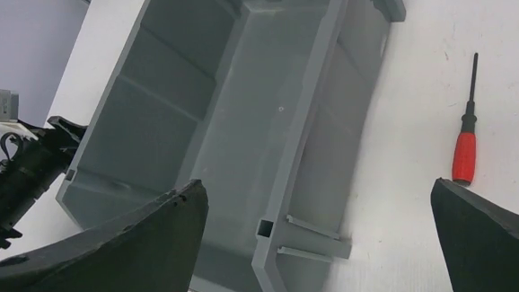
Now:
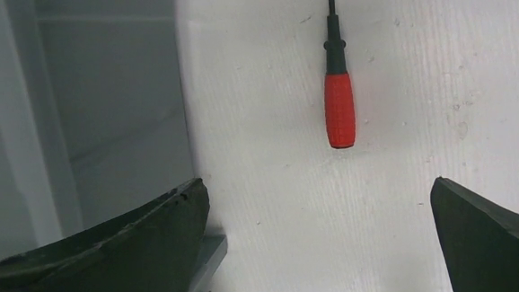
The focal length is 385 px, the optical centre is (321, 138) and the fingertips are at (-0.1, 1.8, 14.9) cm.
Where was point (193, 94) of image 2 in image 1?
[366, 138]
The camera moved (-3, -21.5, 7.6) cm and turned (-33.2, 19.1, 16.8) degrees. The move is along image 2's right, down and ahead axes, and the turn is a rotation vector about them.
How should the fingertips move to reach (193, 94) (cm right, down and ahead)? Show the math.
Same point in image 1: (366, 138)
Lens distortion: small
Without the rotation = (366, 138) rotated by (33.2, -19.1, -16.8) degrees = (188, -111)
Disparity in y = -111 - 94 = -205 px
Pixels from centre = -111 - 138 = -249 px
Depth = (focal length × move down - pixels from centre × move ahead) / disparity = (385 × (-21.5) - (-249) × 7.6) / (-205) = (-8277.5 - (-1892.4)) / (-205) = -6385.1 / (-205) = 31.1 cm
Right of the camera = (x - centre x) × depth / focal length = (193 - 321) × 31.1 / 385 = -10.3 cm
Down from the camera = (y - centre y) × depth / focal length = (94 - 138) × 31.1 / 385 = -3.6 cm
Offset = (right, down, depth) - fingertips = (-10.3, -3.6, 31.1) - (-0.1, 1.8, 14.9) = (-10.2, -5.4, 16.2) cm
If I closed now, would that point be between the fingertips? no
